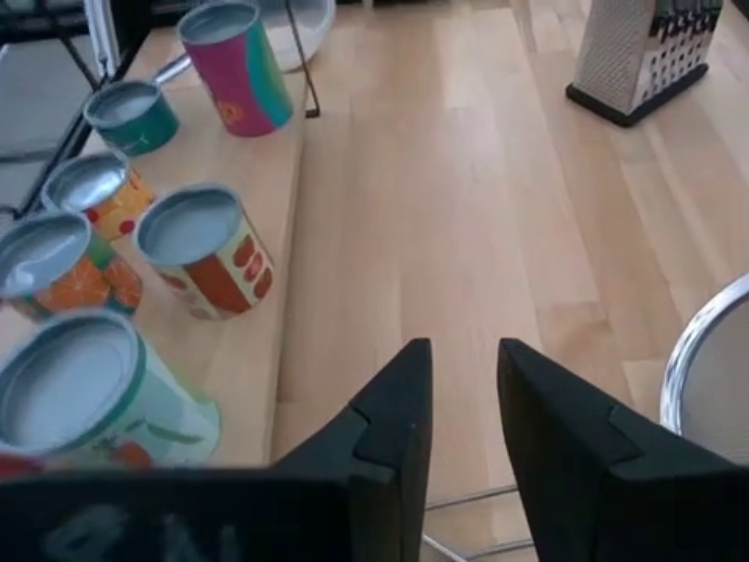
When the box grater is dragged toward the photo's centre, which side of it trails, left or right?
right

Which direction, right or left, would a camera pan that heads away from the box grater?
left

